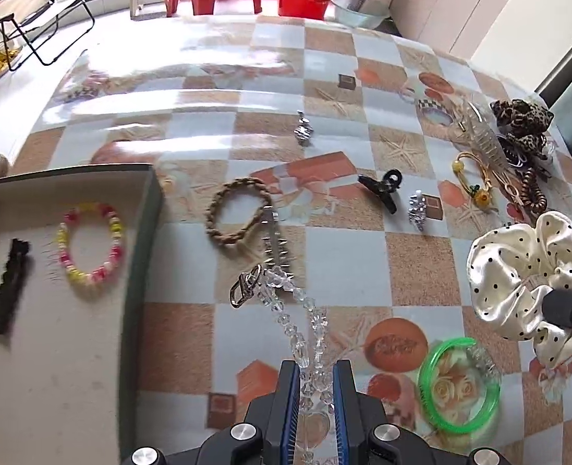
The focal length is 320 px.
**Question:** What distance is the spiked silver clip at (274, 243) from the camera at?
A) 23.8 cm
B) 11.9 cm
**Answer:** A

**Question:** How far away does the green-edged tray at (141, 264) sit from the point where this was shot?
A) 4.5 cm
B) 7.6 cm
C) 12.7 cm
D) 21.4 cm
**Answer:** D

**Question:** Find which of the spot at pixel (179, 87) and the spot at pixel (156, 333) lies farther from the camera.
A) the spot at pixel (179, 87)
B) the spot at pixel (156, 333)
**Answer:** A

